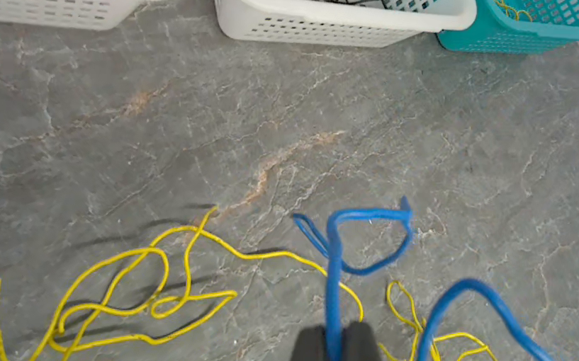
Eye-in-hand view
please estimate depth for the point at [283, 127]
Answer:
roughly 0.43m
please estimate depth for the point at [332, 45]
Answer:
roughly 0.48m
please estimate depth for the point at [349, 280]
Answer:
roughly 0.41m
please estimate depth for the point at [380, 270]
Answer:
roughly 0.43m
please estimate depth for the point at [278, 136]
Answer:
roughly 0.42m
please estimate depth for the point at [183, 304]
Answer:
roughly 0.35m
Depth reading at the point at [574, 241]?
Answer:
roughly 0.55m
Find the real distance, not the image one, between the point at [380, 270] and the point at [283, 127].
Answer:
roughly 0.14m
